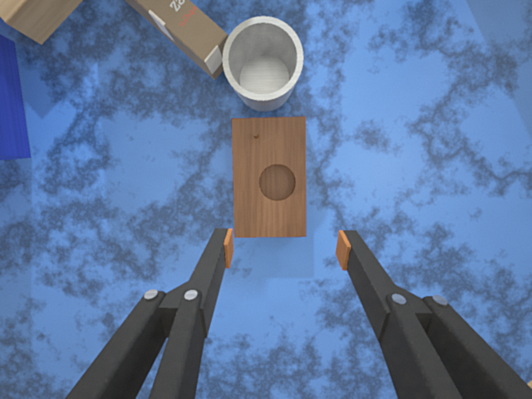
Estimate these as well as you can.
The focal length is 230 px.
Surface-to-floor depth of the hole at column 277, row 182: 1.0 cm
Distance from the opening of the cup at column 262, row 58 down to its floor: 3.1 cm
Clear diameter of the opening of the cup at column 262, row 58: 4.6 cm
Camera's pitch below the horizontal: 86°
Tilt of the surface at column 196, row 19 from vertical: 90°
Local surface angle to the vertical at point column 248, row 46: 6°
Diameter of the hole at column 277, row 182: 2.9 cm
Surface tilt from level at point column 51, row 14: 90°
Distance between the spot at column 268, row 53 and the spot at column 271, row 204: 11.9 cm
